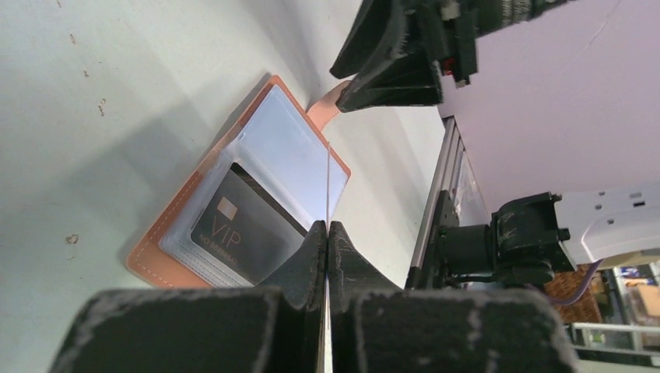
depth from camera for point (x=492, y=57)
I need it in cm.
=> 57.2cm.
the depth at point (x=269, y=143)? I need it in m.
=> It's roughly 0.213m from the lens.
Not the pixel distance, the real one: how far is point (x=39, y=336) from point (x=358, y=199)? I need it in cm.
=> The distance is about 23.8cm.
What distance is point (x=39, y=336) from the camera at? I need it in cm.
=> The depth is 11.7cm.
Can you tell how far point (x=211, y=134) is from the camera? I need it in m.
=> Close to 0.191m.
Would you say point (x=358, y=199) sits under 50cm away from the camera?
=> yep
